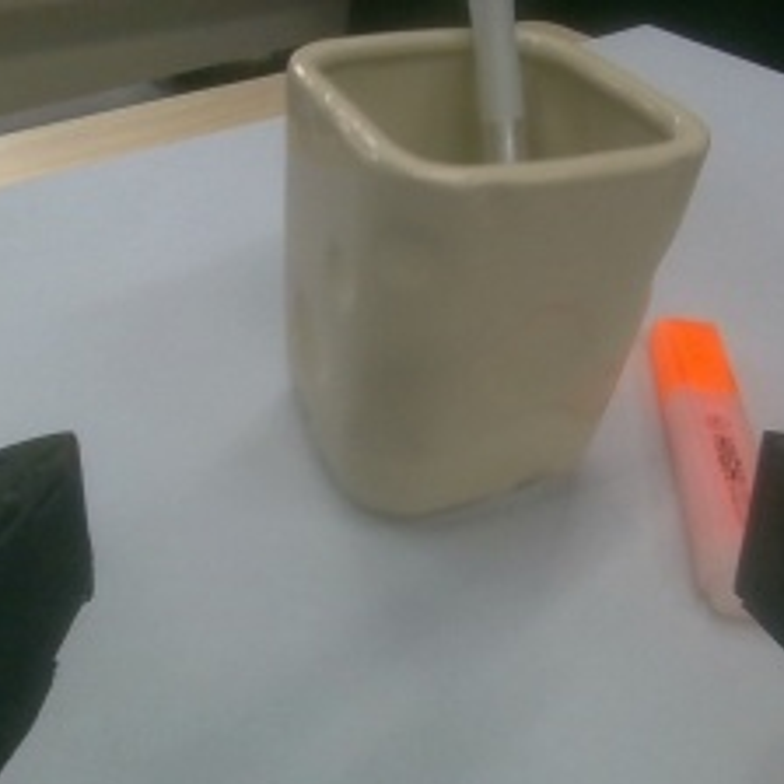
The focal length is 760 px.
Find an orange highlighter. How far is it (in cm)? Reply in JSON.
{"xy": [708, 435], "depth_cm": 23.3}
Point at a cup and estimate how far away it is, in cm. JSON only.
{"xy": [474, 264], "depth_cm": 15.5}
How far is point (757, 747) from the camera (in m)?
0.18
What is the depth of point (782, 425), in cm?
25.8
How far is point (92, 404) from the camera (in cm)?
24.7
